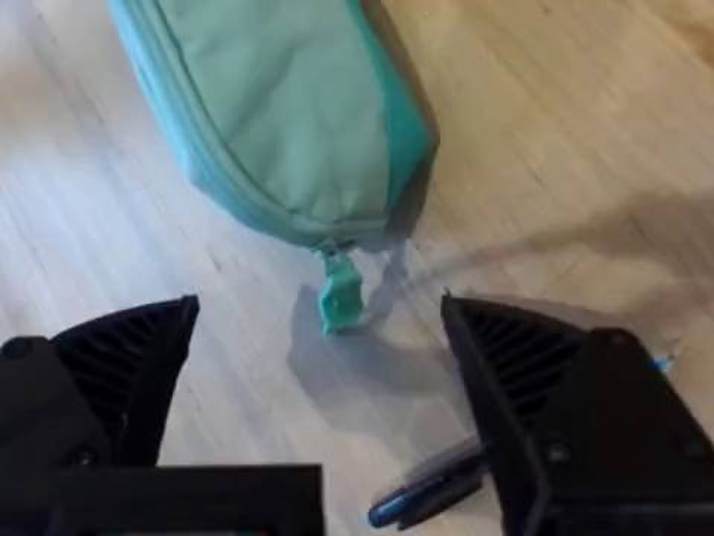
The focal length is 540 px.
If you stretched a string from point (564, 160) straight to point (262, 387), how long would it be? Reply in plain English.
A string stretched from point (564, 160) to point (262, 387) would measure 17.7 cm.
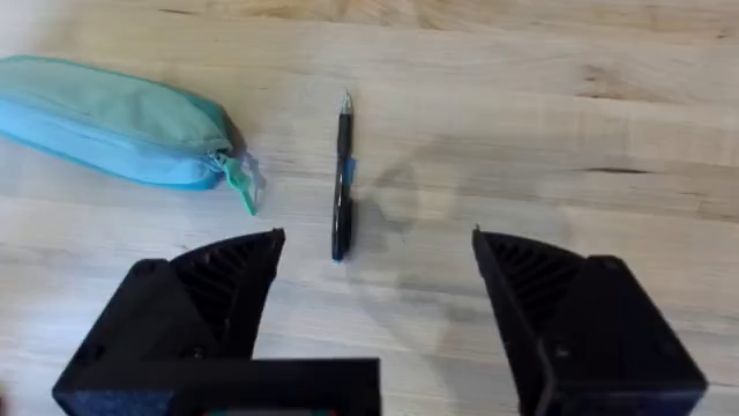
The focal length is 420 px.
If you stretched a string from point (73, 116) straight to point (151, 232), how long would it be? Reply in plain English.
A string stretched from point (73, 116) to point (151, 232) would measure 13.4 cm.
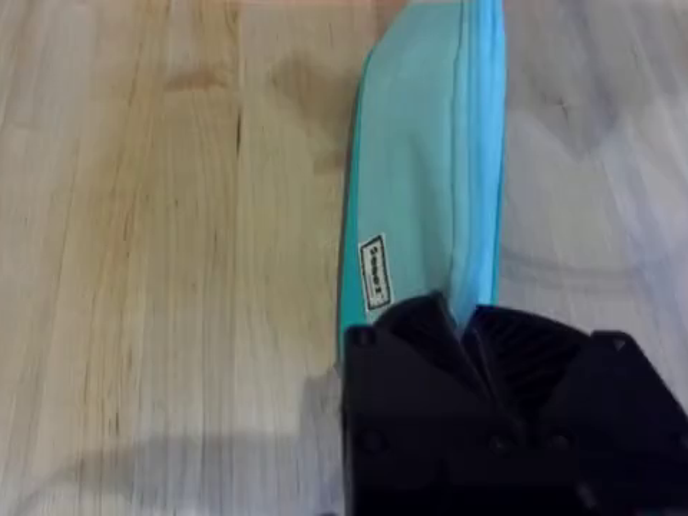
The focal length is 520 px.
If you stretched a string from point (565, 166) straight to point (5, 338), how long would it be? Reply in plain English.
A string stretched from point (565, 166) to point (5, 338) would measure 32.8 cm.
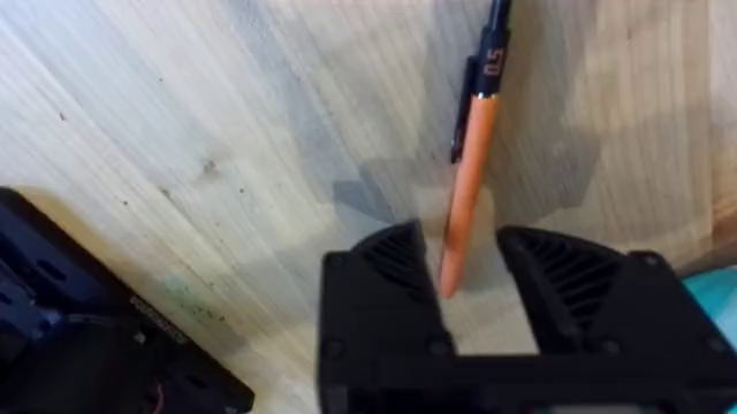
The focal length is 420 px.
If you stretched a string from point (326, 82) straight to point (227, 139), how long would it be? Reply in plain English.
A string stretched from point (326, 82) to point (227, 139) would measure 5.0 cm.
